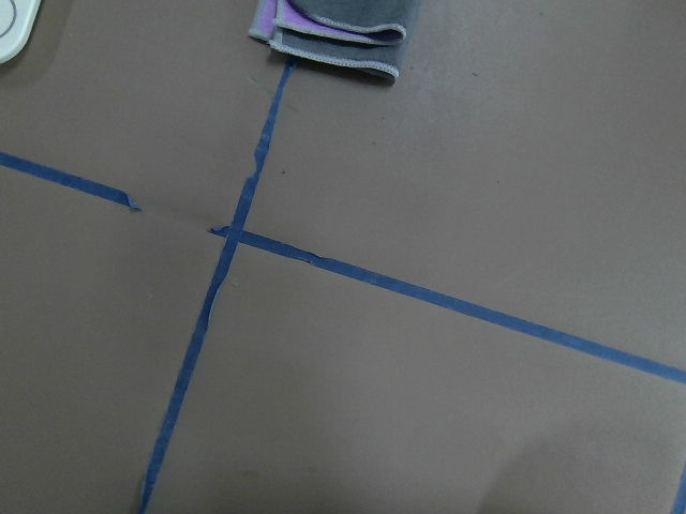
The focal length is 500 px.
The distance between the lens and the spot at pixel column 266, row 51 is 39 cm.
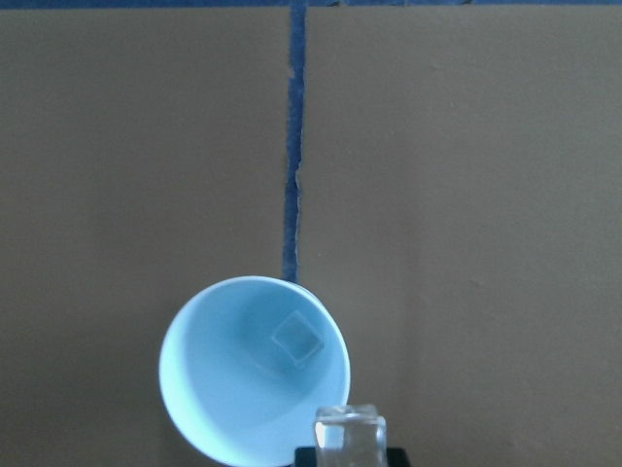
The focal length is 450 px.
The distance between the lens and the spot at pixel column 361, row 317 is 26 cm.
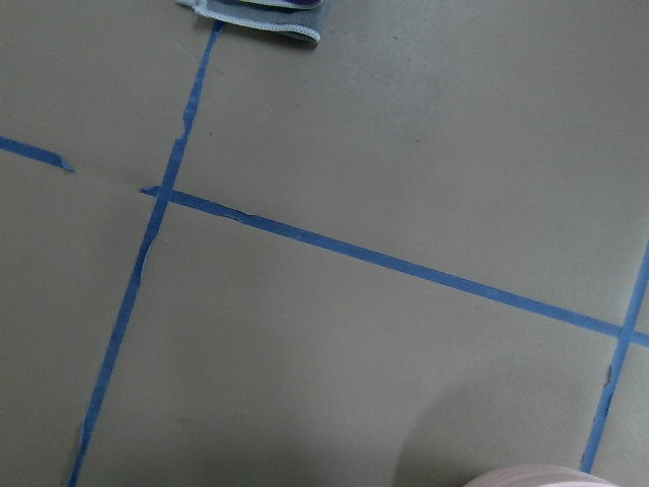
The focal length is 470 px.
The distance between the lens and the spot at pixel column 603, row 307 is 40 cm.
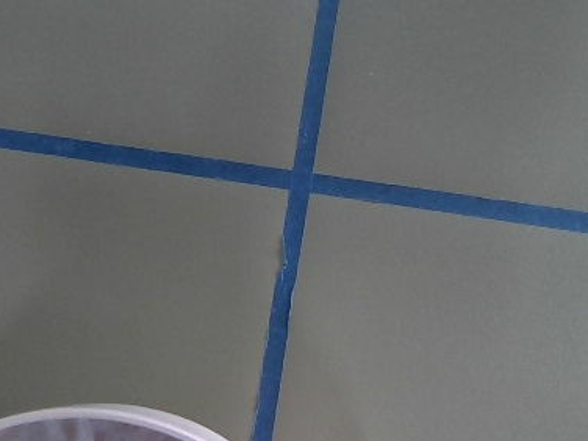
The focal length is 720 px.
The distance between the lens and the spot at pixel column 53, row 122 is 36 cm.
